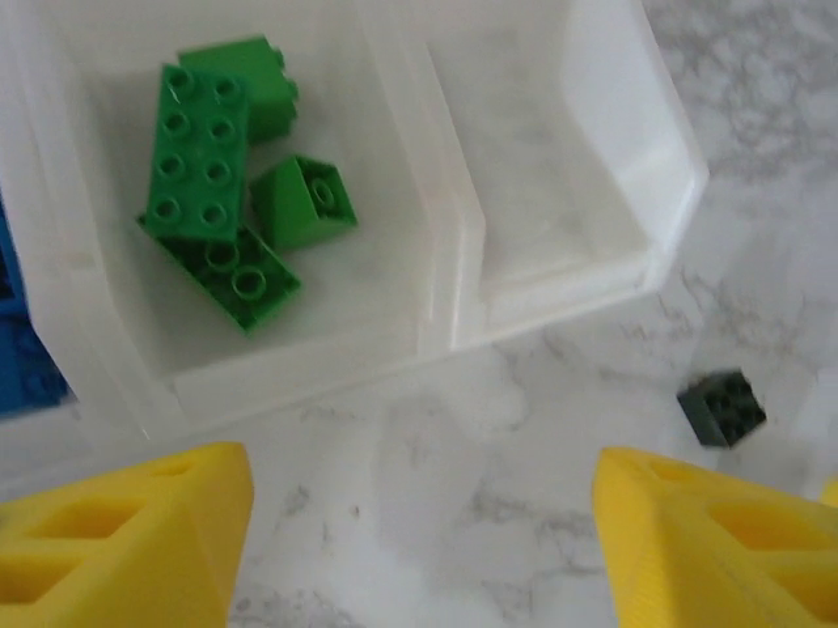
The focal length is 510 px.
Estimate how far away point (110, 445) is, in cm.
17.5
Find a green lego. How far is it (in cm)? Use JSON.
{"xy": [252, 59], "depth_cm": 21.7}
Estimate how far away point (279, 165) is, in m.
0.219
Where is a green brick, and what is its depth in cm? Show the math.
Position in the image: (301, 199)
Edges: (258, 217), (343, 185)
Span in the image = √((343 − 258)² + (217 − 185)²) = 91 px
Actual span ≈ 4.2 cm
Distance = focal length × actual span ÷ span in the image = 510 × 4.2 ÷ 91 = 23.5 cm
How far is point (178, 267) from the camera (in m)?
0.208
